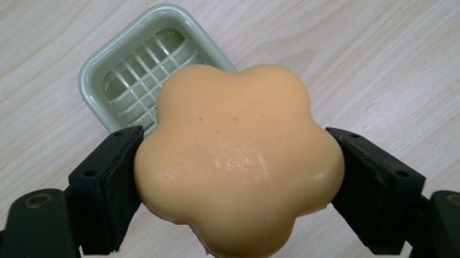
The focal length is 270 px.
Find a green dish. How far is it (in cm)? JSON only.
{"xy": [117, 68], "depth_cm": 17.5}
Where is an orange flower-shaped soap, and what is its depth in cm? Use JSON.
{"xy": [239, 160], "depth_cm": 6.9}
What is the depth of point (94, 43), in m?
0.195
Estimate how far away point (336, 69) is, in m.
0.197
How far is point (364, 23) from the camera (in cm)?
19.6
